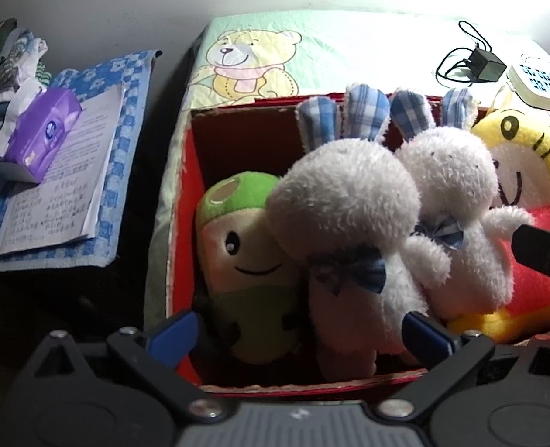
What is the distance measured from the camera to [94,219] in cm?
35.0

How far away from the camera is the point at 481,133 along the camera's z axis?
199 mm

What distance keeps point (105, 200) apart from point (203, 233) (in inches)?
9.33

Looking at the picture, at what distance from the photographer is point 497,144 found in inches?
7.16

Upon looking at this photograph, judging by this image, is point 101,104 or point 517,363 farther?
point 101,104

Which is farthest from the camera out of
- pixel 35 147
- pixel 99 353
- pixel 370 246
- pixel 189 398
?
pixel 35 147

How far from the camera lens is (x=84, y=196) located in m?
0.36

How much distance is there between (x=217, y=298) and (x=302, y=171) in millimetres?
97

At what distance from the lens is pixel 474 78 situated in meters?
0.43

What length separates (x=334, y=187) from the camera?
0.14 m

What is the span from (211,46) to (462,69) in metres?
0.42

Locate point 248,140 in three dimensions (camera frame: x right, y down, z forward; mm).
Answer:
(-21, -63, 242)

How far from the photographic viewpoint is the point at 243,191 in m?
0.20

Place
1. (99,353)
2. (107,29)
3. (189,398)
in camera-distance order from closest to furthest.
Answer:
(189,398) → (99,353) → (107,29)

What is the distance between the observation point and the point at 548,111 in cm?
39.3

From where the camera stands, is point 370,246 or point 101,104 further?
point 101,104

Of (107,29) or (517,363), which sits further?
(107,29)

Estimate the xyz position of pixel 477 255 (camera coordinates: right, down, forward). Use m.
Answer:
(0.116, 0.018, 0.160)

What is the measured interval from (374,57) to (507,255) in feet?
1.33

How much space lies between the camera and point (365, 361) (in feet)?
0.58

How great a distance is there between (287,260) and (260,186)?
50mm

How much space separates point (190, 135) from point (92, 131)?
0.31 m

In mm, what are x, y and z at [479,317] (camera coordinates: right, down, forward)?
(133, 61, 176)
